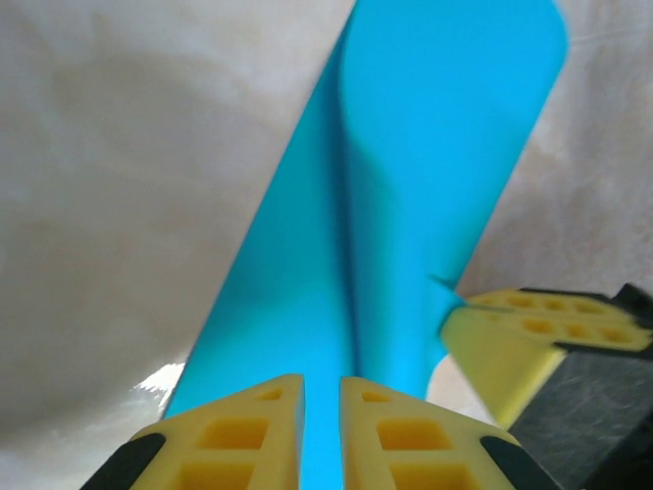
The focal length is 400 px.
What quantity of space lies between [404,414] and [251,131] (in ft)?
0.230

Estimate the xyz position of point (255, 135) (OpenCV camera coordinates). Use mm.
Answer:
(-15, -27, 97)

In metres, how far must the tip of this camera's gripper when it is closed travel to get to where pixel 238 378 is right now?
0.030

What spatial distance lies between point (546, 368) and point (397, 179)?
7.4 cm

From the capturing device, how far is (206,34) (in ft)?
0.276

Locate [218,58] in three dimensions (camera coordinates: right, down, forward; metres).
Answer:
(-0.022, -0.041, 0.087)

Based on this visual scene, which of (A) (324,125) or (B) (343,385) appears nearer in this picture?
(B) (343,385)

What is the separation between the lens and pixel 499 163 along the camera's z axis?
160 millimetres

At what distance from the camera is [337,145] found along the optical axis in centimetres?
11.1

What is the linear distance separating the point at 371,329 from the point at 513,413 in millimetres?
53

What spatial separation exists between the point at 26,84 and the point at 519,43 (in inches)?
6.18

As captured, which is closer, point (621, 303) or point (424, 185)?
point (424, 185)

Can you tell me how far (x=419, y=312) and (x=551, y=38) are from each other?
0.123 m

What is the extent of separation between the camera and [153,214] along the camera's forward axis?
3.43 inches

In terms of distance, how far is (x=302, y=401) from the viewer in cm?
8.8

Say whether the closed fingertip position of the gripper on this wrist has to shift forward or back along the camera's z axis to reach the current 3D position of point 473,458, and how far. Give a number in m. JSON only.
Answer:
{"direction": "back", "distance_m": 0.035}

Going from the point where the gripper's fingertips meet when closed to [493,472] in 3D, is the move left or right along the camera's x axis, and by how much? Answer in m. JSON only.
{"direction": "right", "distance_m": 0.023}

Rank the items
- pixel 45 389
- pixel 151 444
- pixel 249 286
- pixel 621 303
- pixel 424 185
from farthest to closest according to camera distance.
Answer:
1. pixel 621 303
2. pixel 424 185
3. pixel 249 286
4. pixel 45 389
5. pixel 151 444

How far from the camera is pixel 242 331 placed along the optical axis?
108 millimetres

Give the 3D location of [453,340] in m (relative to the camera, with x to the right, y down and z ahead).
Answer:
(0.050, 0.034, 0.150)

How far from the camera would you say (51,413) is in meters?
0.085

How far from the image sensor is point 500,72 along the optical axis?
0.146 m

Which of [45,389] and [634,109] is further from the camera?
[634,109]

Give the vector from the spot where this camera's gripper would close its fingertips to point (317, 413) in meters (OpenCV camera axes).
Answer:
(-0.001, 0.021, 0.041)

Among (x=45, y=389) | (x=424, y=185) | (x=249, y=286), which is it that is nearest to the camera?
(x=45, y=389)

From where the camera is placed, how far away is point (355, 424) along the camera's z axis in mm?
68

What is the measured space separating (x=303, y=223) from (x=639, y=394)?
0.113 m
